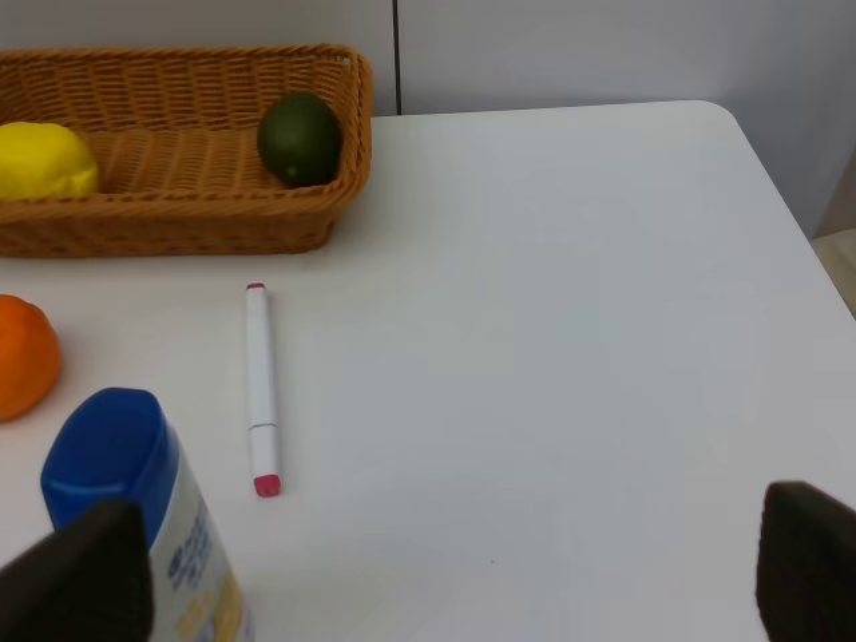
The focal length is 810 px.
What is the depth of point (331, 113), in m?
0.57
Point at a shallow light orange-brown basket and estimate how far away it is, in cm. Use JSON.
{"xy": [165, 117], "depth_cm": 63.2}
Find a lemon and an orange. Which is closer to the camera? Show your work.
Lemon: pixel (46, 161), depth ~ 52.4 cm
Orange: pixel (31, 357), depth ~ 43.9 cm
Depths: 43.9 < 52.4
Closer to the camera: orange
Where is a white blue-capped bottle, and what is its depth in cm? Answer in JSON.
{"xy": [117, 448], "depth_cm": 25.2}
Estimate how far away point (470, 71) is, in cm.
67.2
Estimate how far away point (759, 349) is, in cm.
49.0
